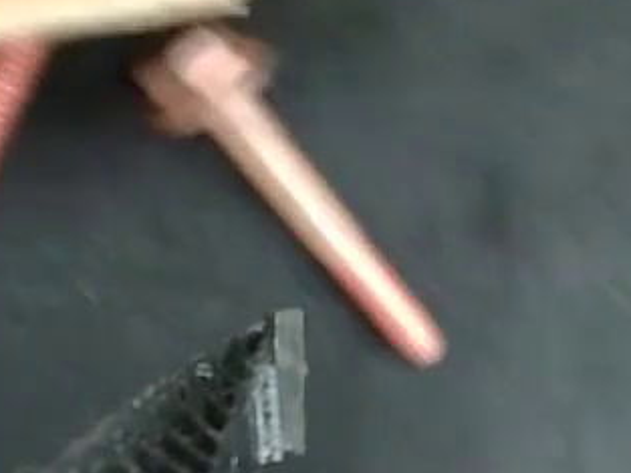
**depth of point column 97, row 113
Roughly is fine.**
0.15 metres

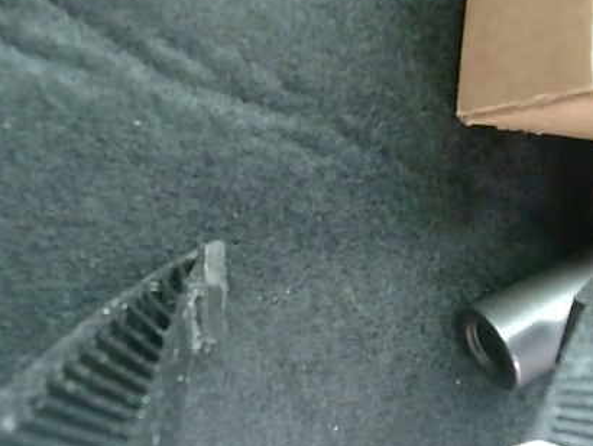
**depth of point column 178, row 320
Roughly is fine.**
0.10 metres

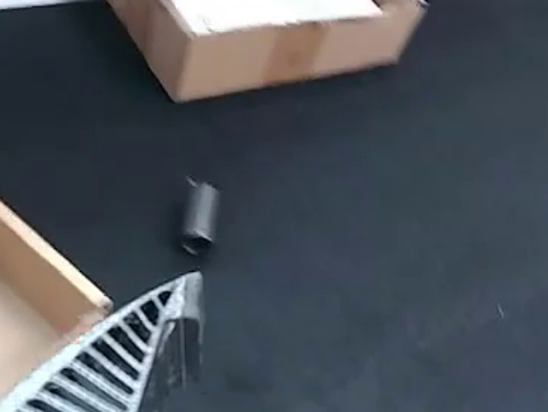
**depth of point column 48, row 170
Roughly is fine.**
0.37 metres

